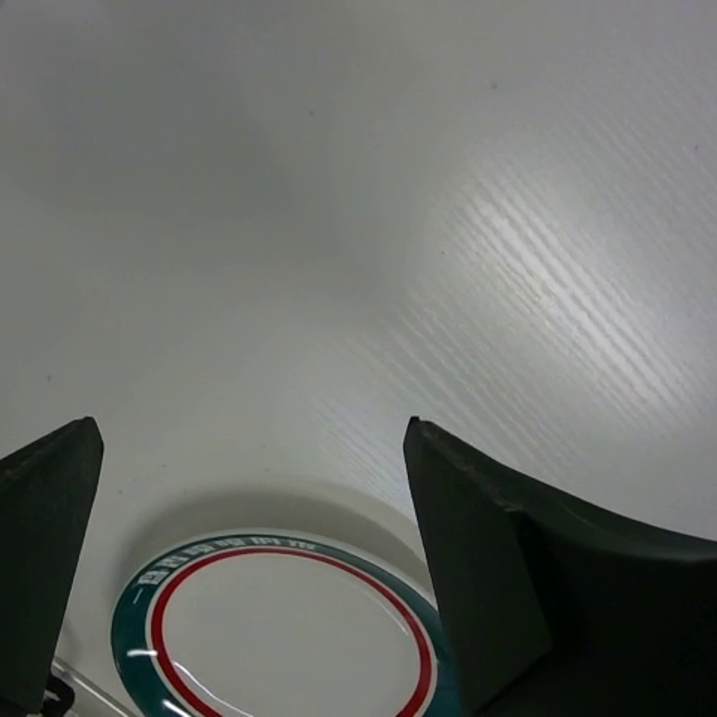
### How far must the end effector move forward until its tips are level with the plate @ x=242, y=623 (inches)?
Around 0.6 in.

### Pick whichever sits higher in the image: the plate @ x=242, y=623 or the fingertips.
The fingertips.

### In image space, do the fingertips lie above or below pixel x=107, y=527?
Above.

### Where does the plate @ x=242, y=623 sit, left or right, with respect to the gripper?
Left.

